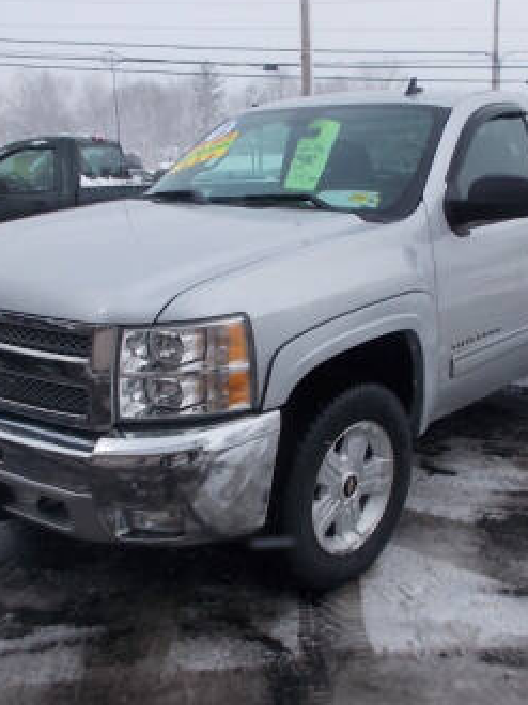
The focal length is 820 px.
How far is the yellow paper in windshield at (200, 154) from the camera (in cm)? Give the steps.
Edges: (172, 173), (237, 131)
True span ≈ 41.3 cm
Span in pixels = √((237 − 172)² + (173 − 131)²) = 77 px
Depth = focal length × true span ÷ span in pixels = 820 × 41.3 ÷ 77 = 439.8 cm
